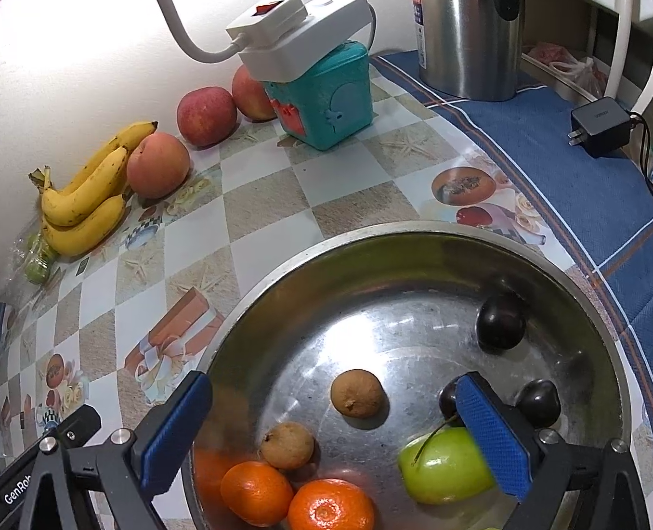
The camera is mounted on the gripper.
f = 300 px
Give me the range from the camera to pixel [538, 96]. about 25.5 centimetres
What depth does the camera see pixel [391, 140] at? about 24.3 centimetres
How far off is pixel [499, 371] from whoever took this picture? about 13.3 centimetres
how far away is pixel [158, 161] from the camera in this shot about 24.6 centimetres
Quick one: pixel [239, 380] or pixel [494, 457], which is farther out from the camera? pixel [239, 380]
